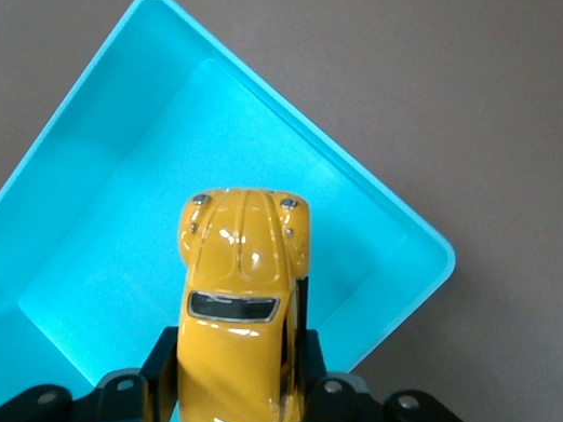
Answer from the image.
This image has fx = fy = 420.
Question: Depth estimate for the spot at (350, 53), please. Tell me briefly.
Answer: Roughly 12.7 in.

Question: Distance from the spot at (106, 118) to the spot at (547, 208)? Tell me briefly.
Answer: It comes to 13.0 in.

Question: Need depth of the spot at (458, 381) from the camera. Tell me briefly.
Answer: Roughly 13.1 in from the viewpoint.

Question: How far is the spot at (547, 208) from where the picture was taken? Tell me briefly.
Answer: 12.3 in, roughly.

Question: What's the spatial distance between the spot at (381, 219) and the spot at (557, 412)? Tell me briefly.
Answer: 7.7 in or so.

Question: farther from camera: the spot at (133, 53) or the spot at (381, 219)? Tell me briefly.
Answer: That would be the spot at (381, 219).

